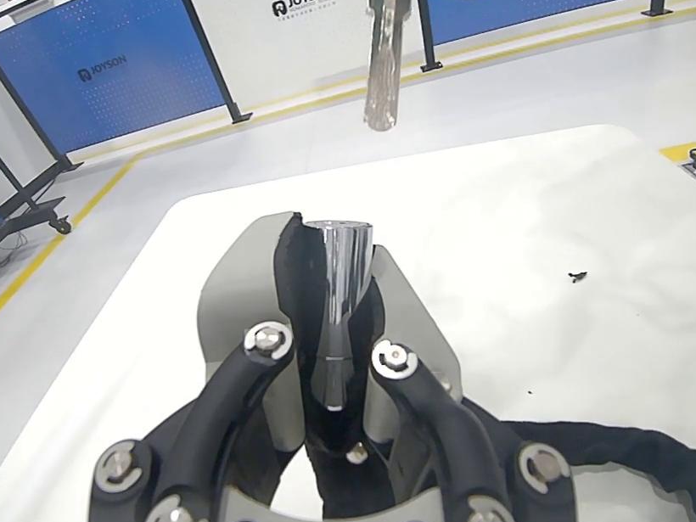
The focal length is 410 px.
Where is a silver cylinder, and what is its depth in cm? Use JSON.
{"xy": [346, 241], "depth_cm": 10.3}
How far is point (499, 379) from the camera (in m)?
0.256
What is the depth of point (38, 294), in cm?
176.9
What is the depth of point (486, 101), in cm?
209.6
